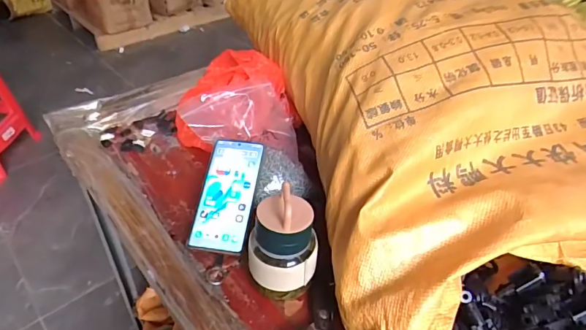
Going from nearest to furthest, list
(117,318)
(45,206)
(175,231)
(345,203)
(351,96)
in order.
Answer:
(345,203) → (351,96) → (175,231) → (117,318) → (45,206)

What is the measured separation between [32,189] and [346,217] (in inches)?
61.42

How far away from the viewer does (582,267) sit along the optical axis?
450 mm

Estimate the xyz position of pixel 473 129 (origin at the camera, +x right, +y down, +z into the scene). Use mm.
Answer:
(205, -40, 468)

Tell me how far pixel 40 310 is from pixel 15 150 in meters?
0.849

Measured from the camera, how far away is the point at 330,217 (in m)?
0.476

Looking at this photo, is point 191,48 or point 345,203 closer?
point 345,203

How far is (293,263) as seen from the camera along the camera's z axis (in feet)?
1.496

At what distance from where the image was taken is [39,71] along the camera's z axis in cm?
230.3

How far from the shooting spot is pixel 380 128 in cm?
46.1

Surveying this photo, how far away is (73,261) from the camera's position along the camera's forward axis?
132.1 centimetres

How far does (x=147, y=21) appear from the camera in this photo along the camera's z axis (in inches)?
104.24

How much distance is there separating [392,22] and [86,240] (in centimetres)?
125.0

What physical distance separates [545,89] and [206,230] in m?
0.461

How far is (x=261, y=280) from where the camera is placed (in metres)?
0.464

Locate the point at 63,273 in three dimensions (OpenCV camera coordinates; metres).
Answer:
(-0.718, 0.340, 1.297)

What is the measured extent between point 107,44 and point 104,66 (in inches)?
9.80

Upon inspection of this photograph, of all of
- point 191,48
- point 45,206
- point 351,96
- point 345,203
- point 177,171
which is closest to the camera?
point 345,203

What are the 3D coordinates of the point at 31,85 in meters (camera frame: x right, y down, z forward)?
(-1.403, -0.430, 2.221)

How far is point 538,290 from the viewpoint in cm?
44.0

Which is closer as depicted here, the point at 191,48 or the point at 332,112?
the point at 332,112

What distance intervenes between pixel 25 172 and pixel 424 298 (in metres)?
1.780

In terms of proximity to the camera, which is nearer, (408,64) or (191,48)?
(408,64)
